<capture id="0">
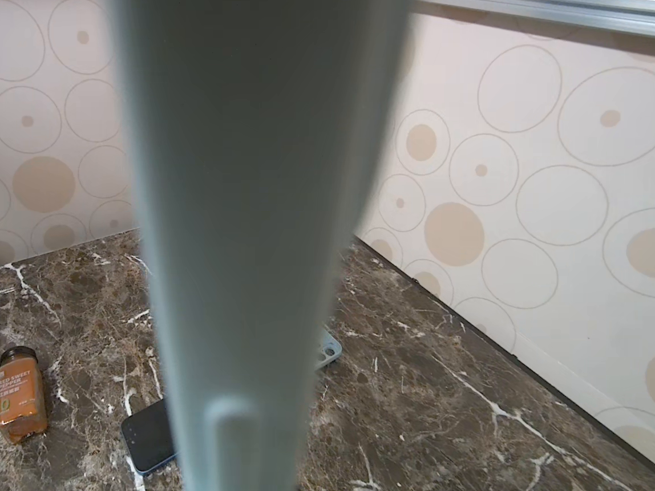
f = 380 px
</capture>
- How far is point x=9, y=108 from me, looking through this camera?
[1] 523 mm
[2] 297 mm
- [1] 523 mm
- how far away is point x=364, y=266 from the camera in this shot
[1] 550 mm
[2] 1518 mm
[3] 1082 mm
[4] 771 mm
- [4] 771 mm
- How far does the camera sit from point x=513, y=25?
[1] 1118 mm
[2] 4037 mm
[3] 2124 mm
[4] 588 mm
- [4] 588 mm
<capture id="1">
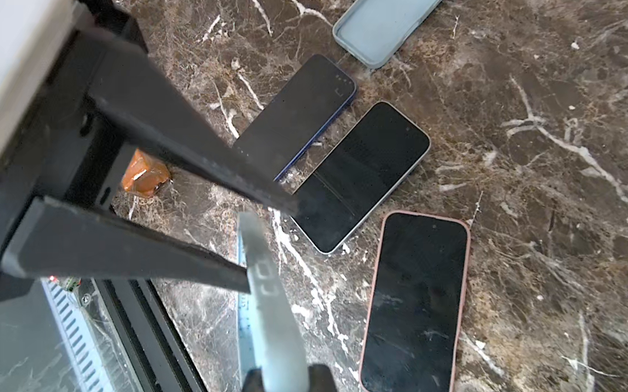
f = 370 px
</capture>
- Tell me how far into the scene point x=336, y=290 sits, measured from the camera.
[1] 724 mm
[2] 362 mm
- [2] 362 mm
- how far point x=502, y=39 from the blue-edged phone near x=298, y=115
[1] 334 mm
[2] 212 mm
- [2] 212 mm
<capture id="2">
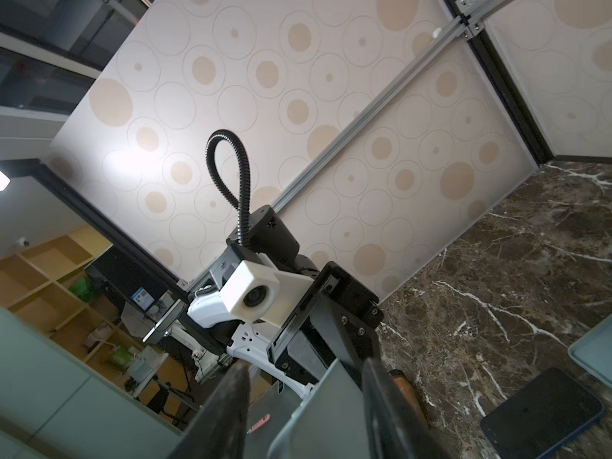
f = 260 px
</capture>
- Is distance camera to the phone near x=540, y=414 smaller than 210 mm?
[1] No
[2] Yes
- [1] No
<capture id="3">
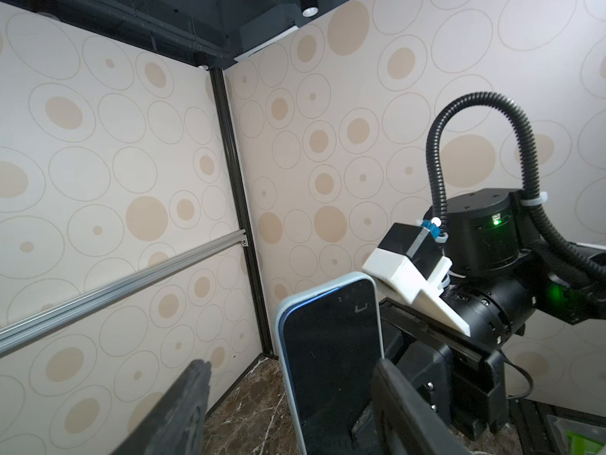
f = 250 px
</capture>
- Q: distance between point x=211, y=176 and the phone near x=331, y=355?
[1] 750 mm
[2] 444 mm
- [1] 750 mm
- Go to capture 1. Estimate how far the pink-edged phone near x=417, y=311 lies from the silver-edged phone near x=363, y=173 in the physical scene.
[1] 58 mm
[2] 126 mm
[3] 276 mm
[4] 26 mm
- [2] 126 mm
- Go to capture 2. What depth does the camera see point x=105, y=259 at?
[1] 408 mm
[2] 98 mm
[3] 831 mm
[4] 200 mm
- [3] 831 mm
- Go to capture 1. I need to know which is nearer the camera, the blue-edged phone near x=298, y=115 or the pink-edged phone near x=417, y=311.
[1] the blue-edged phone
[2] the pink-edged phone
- [2] the pink-edged phone
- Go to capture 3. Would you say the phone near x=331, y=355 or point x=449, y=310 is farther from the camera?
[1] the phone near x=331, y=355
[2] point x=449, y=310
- [2] point x=449, y=310
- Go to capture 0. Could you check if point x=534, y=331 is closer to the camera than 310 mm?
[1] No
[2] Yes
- [1] No
